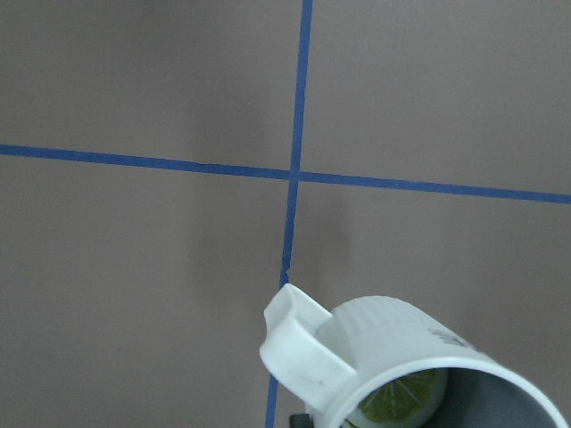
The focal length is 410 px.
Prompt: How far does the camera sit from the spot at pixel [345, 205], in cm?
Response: about 43.6cm

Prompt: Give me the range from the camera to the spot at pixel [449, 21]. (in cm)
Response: about 41.5cm

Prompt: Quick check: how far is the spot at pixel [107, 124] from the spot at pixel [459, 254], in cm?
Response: about 39.0cm

